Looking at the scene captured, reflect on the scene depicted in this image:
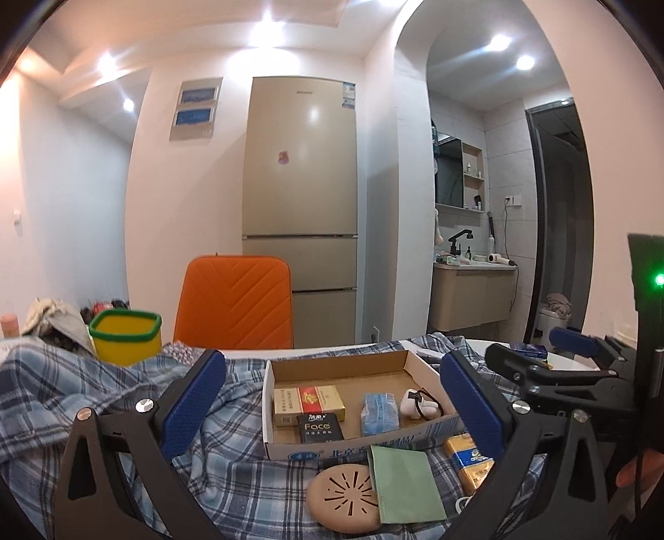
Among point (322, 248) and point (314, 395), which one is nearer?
point (314, 395)

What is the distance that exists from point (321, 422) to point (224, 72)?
205.6cm

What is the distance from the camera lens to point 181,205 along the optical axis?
1382 millimetres

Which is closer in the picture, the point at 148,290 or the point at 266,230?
the point at 266,230

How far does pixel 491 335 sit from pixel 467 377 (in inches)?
92.37

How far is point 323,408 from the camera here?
0.941ft

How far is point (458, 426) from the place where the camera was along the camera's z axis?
0.24 m

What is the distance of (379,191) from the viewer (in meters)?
1.49

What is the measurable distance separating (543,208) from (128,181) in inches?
120.71

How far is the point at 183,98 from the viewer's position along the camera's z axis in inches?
48.38

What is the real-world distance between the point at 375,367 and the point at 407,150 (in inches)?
48.46

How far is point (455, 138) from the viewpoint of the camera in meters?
1.70

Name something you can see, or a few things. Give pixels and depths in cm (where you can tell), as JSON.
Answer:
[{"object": "tall beige fridge", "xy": [299, 207], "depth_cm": 107.6}, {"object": "plaid cloth", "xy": [103, 398]}, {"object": "cardboard box", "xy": [286, 448], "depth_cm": 20.3}]

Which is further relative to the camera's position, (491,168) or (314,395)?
(491,168)

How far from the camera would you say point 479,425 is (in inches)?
2.60

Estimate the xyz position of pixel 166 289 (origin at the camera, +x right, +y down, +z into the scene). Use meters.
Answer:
(-1.095, 0.079, 1.439)

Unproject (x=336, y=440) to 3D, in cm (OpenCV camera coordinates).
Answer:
(0.6, 17.1, 23.0)

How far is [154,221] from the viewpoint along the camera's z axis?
1.35 meters
